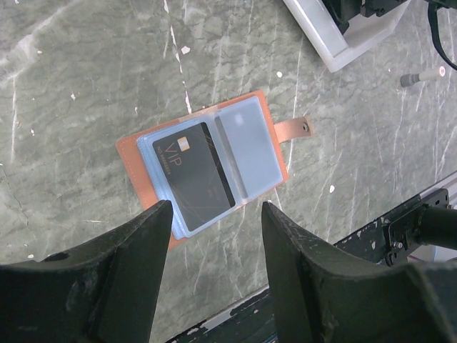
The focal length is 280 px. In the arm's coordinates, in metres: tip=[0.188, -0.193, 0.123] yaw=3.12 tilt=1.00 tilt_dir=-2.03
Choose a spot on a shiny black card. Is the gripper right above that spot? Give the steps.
Shiny black card: at (193, 174)
Where the gripper would land: (166, 195)
Gap right in the picture ≈ 0.024 m
Gap up in the picture ≈ 0.017 m
Picture right, in the arm's axes = (cos(yaw), sin(yaw)) = (cos(3.12), sin(3.12)) = (-1.000, 0.022)
Picture up, in the arm's axes = (-sin(yaw), cos(yaw)) = (-0.022, -1.000)
Move = gap right * picture right + gap up * picture up = 0.024 * (-1.000, 0.022) + 0.017 * (-0.022, -1.000) = (-0.024, -0.016) m
Target = tip + move = (0.188, -0.193) + (-0.024, -0.016) = (0.164, -0.209) m
Length of the move = sqrt((-0.024)^2 + (-0.016)^2) = 0.029 m
Lined up (within 0.02 m)? 0.029 >= 0.02, so no
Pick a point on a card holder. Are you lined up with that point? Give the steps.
Card holder: at (130, 152)
Where the gripper would land: (166, 195)
Gap right in the picture ≈ -0.028 m
Gap up in the picture ≈ 0.035 m
Picture right, in the arm's axes = (cos(yaw), sin(yaw)) = (cos(3.12), sin(3.12)) = (-1.000, 0.022)
Picture up, in the arm's axes = (-sin(yaw), cos(yaw)) = (-0.022, -1.000)
Move = gap right * picture right + gap up * picture up = -0.028 * (-1.000, 0.022) + 0.035 * (-0.022, -1.000) = (0.027, -0.036) m
Target = tip + move = (0.188, -0.193) + (0.027, -0.036) = (0.215, -0.229) m
Length of the move = sqrt(0.027^2 + (-0.036)^2) = 0.045 m
Lined up (within 0.02 m)? 0.045 >= 0.02, so no
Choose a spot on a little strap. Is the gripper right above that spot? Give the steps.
Little strap: at (294, 128)
Where the gripper would land: (166, 195)
Gap right in the picture ≈ 0.139 m
Gap up in the picture ≈ 0.065 m
Picture right, in the arm's axes = (cos(yaw), sin(yaw)) = (cos(3.12), sin(3.12)) = (-1.000, 0.022)
Picture up, in the arm's axes = (-sin(yaw), cos(yaw)) = (-0.022, -1.000)
Move = gap right * picture right + gap up * picture up = 0.139 * (-1.000, 0.022) + 0.065 * (-0.022, -1.000) = (-0.140, -0.062) m
Target = tip + move = (0.188, -0.193) + (-0.140, -0.062) = (0.048, -0.255) m
Length of the move = sqrt((-0.140)^2 + (-0.062)^2) = 0.153 m
Lined up (within 0.02 m)? 0.153 >= 0.02, so no
